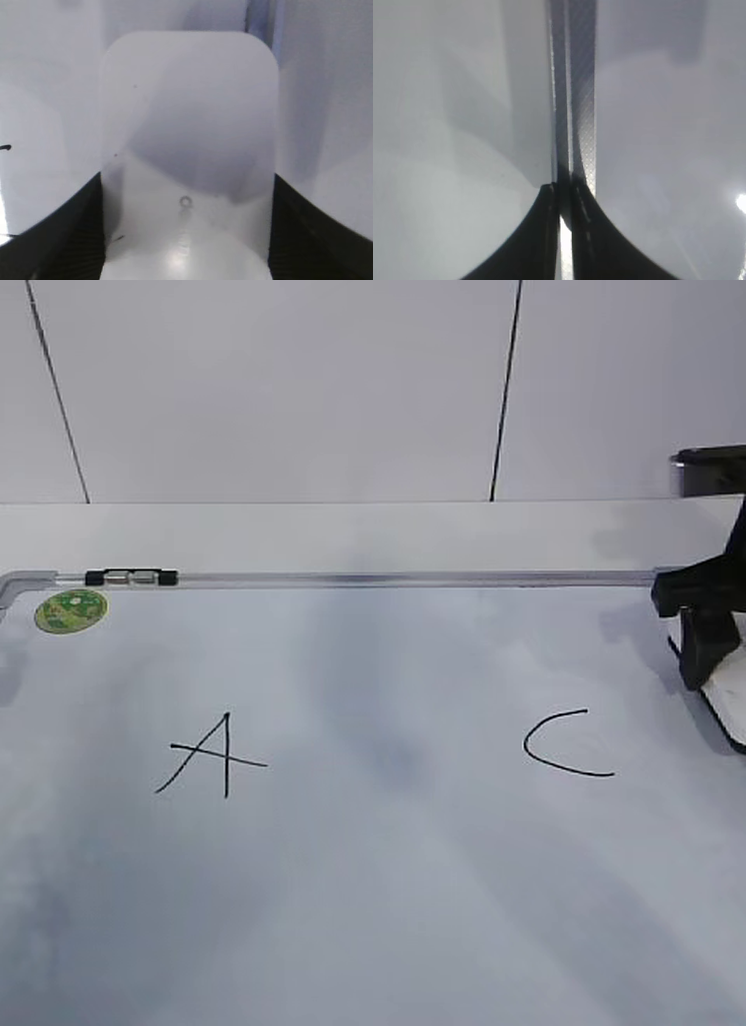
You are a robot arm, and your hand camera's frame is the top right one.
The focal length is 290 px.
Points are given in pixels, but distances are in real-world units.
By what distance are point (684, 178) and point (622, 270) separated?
6.9cm

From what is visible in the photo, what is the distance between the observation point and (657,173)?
119 millimetres

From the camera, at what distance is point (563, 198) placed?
0.12 m

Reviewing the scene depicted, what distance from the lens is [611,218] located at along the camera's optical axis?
12.6 cm

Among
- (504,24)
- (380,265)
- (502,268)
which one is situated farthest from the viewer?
(380,265)

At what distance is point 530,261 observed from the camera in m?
0.07

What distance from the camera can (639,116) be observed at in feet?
0.36

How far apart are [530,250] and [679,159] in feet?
0.24

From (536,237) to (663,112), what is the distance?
0.07m

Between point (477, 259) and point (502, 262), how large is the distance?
0.272 ft

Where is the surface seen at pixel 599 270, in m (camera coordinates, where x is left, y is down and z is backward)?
(-0.009, 0.029, -0.065)

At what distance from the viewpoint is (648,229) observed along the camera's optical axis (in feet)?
0.43

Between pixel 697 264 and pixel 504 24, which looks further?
pixel 697 264

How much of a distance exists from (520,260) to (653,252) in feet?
0.29

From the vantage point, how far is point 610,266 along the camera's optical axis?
0.07m

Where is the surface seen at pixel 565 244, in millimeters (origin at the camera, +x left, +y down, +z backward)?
(-3, 46, -129)

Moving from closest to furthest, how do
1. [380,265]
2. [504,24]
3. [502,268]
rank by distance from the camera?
1. [502,268]
2. [504,24]
3. [380,265]

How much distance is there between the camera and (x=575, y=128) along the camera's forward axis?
0.359 feet

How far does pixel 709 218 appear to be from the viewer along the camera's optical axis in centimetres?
13.1

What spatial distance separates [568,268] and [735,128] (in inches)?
3.72

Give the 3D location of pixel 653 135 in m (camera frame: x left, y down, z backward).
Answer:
(-0.036, -0.002, -0.112)

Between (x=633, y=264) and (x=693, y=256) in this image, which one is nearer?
(x=633, y=264)

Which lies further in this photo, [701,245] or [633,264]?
[701,245]
